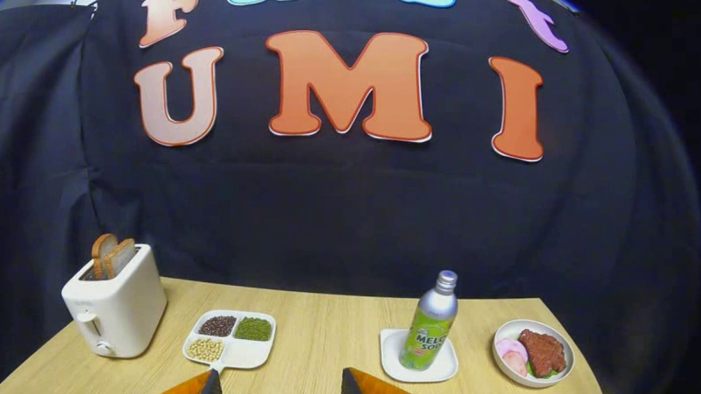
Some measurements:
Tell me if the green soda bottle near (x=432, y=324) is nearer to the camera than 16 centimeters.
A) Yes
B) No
B) No

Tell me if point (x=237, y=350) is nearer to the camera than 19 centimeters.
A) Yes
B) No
B) No

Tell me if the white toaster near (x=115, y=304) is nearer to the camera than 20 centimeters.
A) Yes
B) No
B) No

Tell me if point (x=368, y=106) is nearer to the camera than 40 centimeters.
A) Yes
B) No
B) No

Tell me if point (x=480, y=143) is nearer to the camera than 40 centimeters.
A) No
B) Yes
A) No

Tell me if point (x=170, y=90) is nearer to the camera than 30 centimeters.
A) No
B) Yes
A) No

